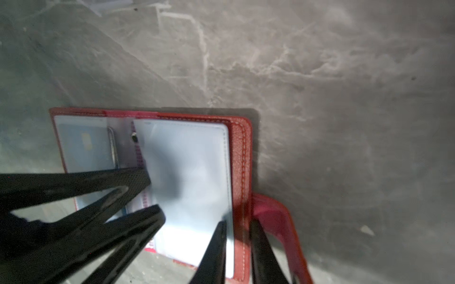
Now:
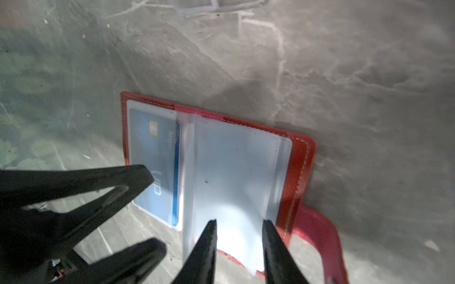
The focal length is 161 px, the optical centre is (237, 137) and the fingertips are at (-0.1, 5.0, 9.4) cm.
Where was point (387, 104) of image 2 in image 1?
[308, 92]
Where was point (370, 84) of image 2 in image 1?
[290, 72]
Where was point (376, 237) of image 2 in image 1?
[318, 229]
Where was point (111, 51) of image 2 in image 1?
[32, 58]
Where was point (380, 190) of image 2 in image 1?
[315, 180]
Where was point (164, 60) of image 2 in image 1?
[89, 63]
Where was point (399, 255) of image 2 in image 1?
[341, 245]
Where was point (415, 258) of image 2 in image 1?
[354, 245]
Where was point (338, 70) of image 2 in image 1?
[259, 61]
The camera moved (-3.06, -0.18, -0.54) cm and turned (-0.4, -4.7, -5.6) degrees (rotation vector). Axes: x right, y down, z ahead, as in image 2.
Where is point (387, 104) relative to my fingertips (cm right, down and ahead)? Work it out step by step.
Same point in image 1: (308, 92)
Lens distortion: small
Without the rotation = (308, 92) rotated by (0.4, 4.7, 5.6) degrees = (329, 97)
Disparity in x = 329 - 387 = -58 px
Pixels from centre = 329 - 237 = 92 px
Depth = (focal length · move right - pixels from centre · move ahead) / disparity = (161 · (-3.06) - 92 · (-0.54)) / (-58) = (-492.66 - (-49.68)) / (-58) = -442.98 / (-58) = 7.6 cm
Right of the camera = (x - centre x) · depth / focal length = (387 - 237) · 7.6 / 161 = 7.1 cm
Down from the camera = (y - centre y) · depth / focal length = (104 - 137) · 7.6 / 161 = -1.6 cm
From the fingertips = (right, down, depth) - fingertips = (7.1, -1.6, 7.6) - (-0.1, 5.0, 9.4) = (7.2, -6.6, -1.8) cm
Would closing now pinch that exact spot? no
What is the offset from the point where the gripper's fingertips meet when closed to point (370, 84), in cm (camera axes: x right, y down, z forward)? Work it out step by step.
Same point in image 1: (290, 72)
Lens distortion: small
Without the rotation = (290, 72) rotated by (0.4, 4.7, 5.6) degrees = (312, 75)
Disparity in x = 312 - 370 = -58 px
Pixels from centre = 312 - 237 = 75 px
Depth = (focal length · move right - pixels from centre · move ahead) / disparity = (161 · (-3.06) - 75 · (-0.54)) / (-58) = (-492.66 - (-40.5)) / (-58) = -452.16 / (-58) = 7.8 cm
Right of the camera ≈ 6.4 cm
Down from the camera ≈ -2.4 cm
From the fingertips = (right, down, depth) - fingertips = (6.4, -2.4, 7.8) - (-0.1, 5.0, 9.4) = (6.5, -7.4, -1.6) cm
Would closing now pinch that exact spot? no
